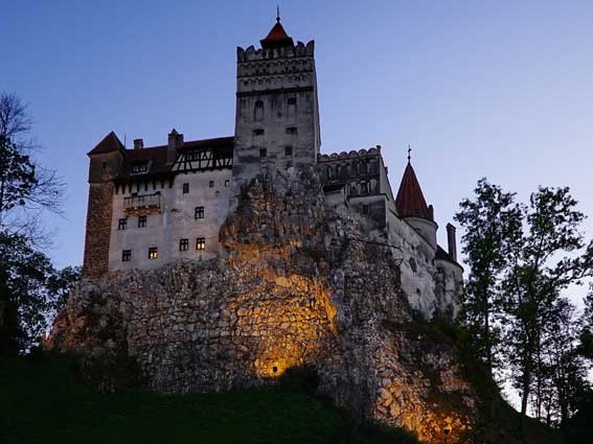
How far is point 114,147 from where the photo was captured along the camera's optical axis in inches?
2741

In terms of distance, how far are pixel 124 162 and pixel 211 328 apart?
18.4 m

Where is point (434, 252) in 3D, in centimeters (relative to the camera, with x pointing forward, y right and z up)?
(7163, 1218, -268)

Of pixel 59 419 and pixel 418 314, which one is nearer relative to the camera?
pixel 59 419

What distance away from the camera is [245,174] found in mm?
65074

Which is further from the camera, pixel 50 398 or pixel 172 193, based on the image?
pixel 172 193

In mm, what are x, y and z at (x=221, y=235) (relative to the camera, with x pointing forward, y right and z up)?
(62789, -5798, -1047)

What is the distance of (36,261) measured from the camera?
42033 mm

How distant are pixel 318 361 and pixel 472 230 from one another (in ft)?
64.8

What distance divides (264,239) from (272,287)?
3913 millimetres

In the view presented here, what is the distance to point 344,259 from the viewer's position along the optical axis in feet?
203

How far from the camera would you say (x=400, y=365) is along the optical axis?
5773 cm

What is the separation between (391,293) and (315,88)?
18.9 metres

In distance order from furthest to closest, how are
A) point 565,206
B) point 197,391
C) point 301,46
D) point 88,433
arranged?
point 301,46
point 197,391
point 88,433
point 565,206

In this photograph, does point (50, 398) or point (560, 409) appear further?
point (560, 409)

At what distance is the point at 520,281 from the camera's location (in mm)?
38459

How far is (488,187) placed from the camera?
135 ft

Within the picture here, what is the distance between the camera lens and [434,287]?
6919cm

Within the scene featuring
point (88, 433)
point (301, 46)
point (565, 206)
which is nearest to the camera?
point (565, 206)

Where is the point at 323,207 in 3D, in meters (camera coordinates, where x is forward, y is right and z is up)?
(63.54, 2.12, 1.14)

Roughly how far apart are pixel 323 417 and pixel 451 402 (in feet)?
34.1

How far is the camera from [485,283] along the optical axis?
3939 centimetres

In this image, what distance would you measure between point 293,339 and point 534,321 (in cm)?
2372
